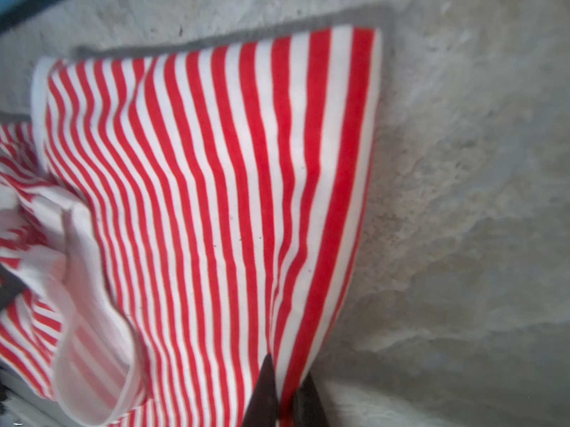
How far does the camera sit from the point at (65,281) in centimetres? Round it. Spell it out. thirteen centimetres
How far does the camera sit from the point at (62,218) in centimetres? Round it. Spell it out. twelve centimetres
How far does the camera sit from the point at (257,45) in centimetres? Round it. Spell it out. seven centimetres
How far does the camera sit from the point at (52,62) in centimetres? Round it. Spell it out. eleven centimetres
